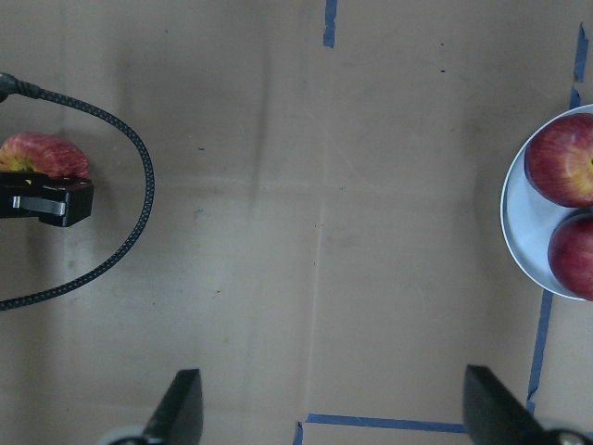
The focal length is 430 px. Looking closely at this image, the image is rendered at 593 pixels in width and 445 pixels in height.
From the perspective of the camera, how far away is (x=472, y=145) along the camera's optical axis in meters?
0.410

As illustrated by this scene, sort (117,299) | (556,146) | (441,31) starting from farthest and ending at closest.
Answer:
1. (117,299)
2. (441,31)
3. (556,146)

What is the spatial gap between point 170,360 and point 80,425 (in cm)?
12.4

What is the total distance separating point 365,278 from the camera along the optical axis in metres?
0.430

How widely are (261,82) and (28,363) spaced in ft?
1.230

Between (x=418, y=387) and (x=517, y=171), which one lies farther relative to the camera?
(x=418, y=387)

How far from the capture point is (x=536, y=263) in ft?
1.356

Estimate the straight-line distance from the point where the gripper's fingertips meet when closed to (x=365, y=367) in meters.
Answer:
0.302

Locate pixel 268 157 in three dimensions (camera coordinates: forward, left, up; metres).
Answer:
(0.414, 0.028, 0.064)

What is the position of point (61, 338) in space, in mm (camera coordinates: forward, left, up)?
(442, 243, -119)

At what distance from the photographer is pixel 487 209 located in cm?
41.9

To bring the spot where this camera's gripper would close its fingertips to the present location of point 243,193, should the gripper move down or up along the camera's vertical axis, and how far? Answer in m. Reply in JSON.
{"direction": "up", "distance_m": 0.088}

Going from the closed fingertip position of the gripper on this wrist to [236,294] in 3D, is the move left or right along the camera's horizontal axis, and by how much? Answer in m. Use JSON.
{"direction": "left", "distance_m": 0.074}

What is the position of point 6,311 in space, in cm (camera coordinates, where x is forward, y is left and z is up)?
(43.9, 29.9, -9.0)

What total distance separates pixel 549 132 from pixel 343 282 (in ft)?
0.739

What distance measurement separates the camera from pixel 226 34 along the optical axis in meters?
0.399

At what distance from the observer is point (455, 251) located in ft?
1.394

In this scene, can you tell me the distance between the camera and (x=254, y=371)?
445mm

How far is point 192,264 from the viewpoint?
43.0cm

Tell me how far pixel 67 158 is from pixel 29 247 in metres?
0.122

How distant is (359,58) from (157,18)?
0.192 meters

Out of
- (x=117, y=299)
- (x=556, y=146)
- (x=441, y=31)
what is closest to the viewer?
(x=556, y=146)

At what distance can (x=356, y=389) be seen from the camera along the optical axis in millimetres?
446

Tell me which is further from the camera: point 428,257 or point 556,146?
point 428,257

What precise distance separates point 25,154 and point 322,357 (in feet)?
1.082

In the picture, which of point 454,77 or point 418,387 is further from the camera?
point 418,387

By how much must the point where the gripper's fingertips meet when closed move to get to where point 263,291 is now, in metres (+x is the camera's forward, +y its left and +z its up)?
(0.273, 0.046, -0.010)
